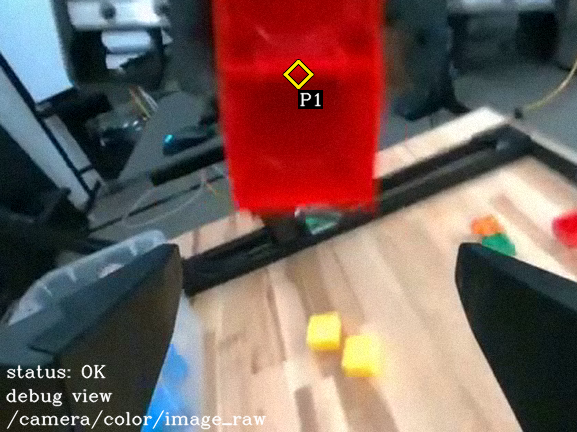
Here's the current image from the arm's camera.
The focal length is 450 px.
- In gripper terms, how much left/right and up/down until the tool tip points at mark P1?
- Left by 1 centimetre / up by 4 centimetres
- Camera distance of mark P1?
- Roughly 9 centimetres
